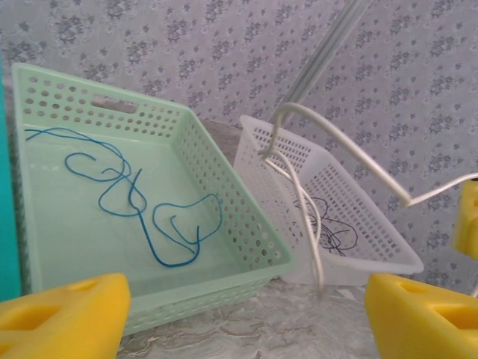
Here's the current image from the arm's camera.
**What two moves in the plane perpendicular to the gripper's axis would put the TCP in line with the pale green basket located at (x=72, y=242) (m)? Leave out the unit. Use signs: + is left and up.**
0.179, -0.115

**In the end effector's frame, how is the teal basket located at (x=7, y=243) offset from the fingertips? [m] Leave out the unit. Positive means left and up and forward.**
0.136, -0.032, 0.063

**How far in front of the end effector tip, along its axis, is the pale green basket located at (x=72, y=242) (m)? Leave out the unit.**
0.171

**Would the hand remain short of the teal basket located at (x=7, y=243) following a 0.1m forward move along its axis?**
no

